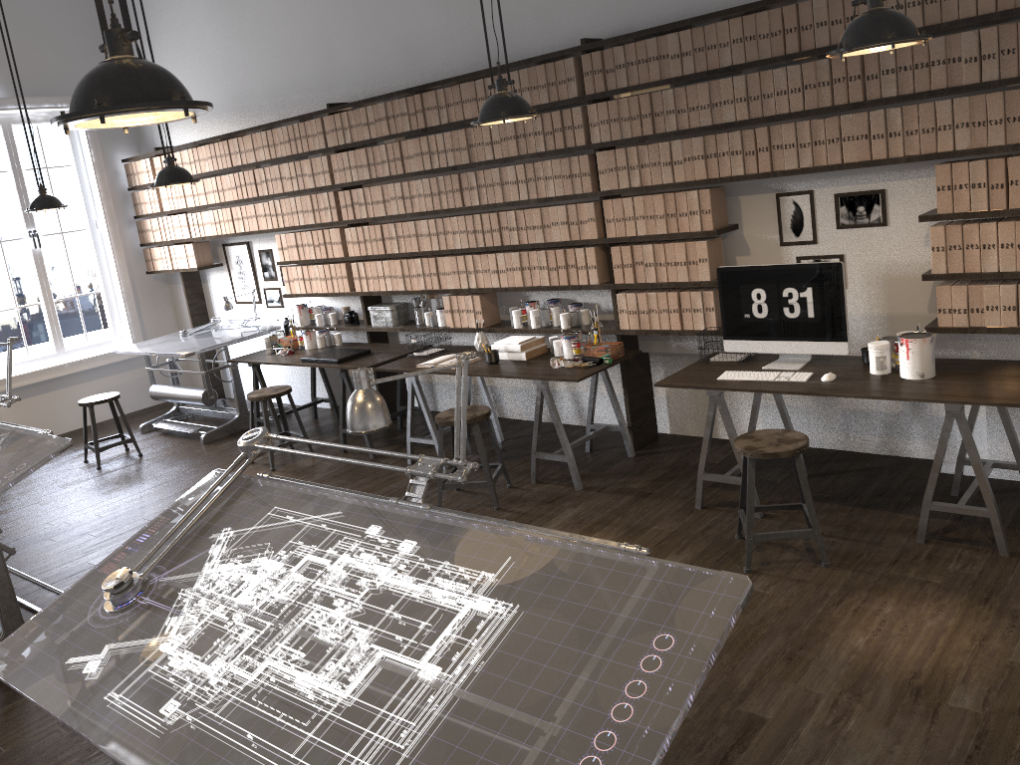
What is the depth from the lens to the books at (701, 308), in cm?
495.3
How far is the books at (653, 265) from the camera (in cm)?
508.2
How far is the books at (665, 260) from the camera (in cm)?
503.9
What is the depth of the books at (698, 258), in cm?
490.4
